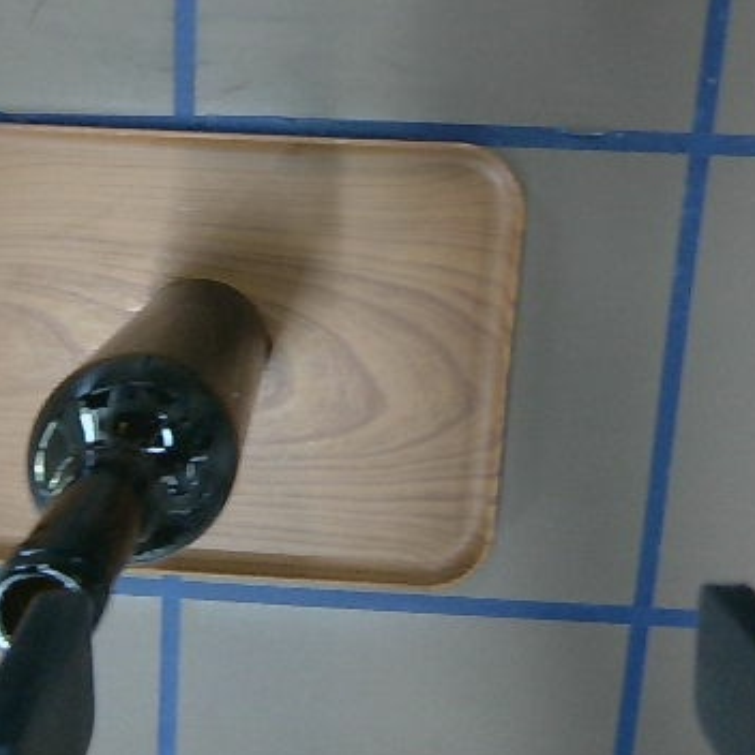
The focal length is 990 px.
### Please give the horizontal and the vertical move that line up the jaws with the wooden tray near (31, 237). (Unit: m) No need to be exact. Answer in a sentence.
Slide 0.15 meters left and 0.03 meters up.

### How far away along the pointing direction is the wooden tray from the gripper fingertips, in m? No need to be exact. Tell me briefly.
Still 0.33 meters.

